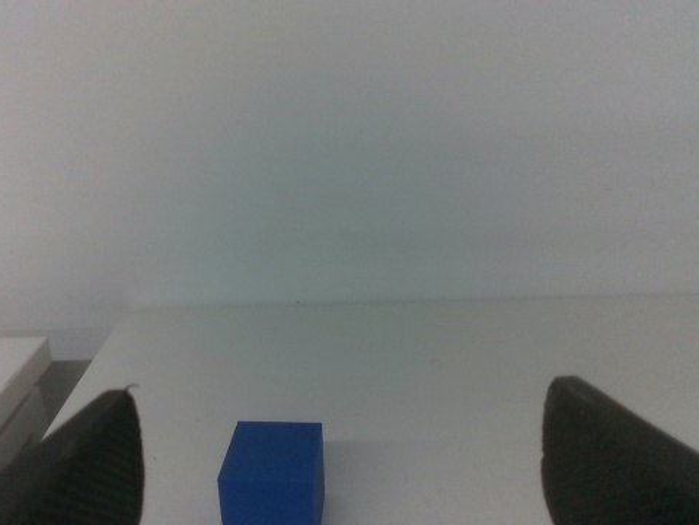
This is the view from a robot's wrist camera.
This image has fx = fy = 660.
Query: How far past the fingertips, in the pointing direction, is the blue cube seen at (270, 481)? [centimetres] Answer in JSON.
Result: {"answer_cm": 16.9}
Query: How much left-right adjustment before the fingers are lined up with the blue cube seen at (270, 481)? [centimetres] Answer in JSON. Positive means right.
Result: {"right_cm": -2.9}
